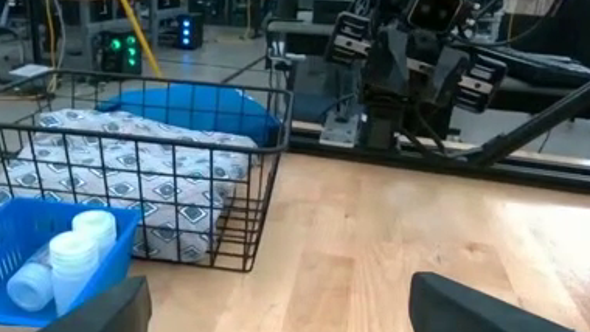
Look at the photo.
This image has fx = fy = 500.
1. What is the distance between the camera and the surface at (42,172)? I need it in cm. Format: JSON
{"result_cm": 42.4}
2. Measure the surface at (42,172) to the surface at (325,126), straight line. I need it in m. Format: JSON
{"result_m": 0.483}
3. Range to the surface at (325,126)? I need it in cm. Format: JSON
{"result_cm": 82.0}
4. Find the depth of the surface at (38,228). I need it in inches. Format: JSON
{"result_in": 15.2}
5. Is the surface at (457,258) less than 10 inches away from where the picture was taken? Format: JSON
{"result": false}
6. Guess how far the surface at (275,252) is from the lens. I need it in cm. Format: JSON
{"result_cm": 47.5}
